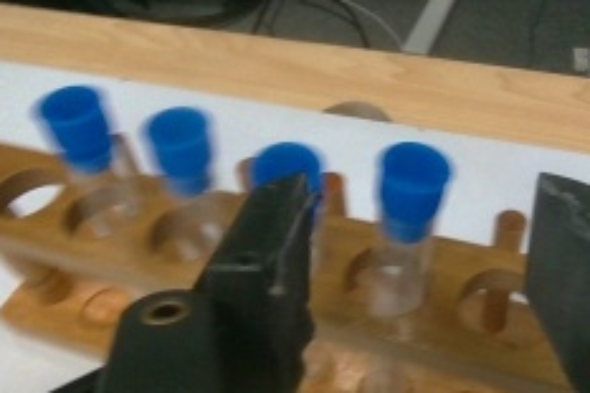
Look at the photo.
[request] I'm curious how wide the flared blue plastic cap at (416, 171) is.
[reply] roughly 1.3 cm
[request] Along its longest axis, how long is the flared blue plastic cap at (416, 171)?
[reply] roughly 2.2 cm
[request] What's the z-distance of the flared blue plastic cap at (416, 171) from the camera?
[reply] roughly 12.0 cm
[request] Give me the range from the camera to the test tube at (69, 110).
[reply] roughly 13.5 cm
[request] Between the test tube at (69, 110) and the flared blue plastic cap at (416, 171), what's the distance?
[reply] roughly 8.7 cm
